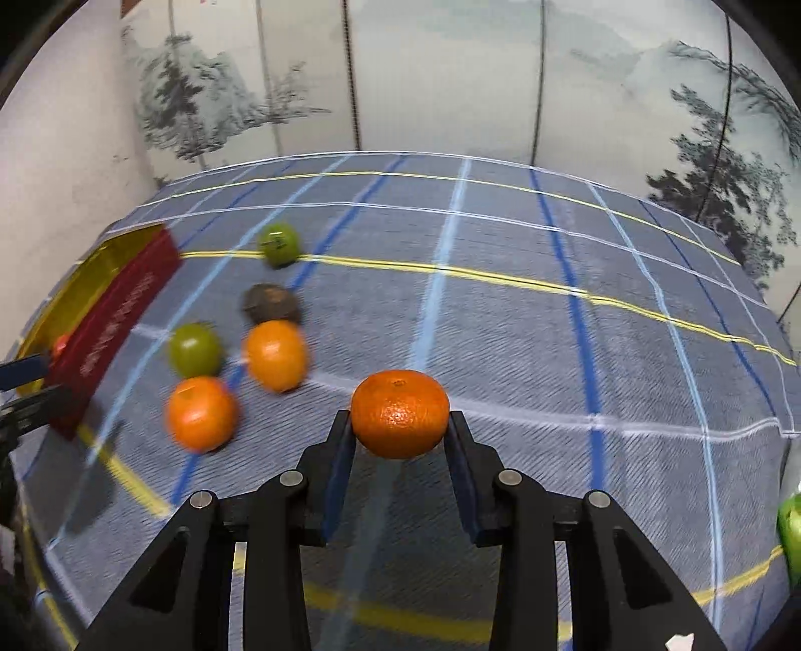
### Could you tell me whether the orange fruit seen at column 399, row 410 would fit into a gap 1.8 centimeters wide? Answer yes or no.
no

### Q: distance between the green fruit seen at column 195, row 346 and the dark brown fruit seen at column 265, row 301 (centimetres)?
5.2

### Let me know the depth of the dark brown fruit seen at column 265, row 301. (Unit: centimetres)
17.5

### Which object has the greater depth, the green fruit seen at column 195, row 346 or the orange fruit seen at column 399, row 410?
green fruit

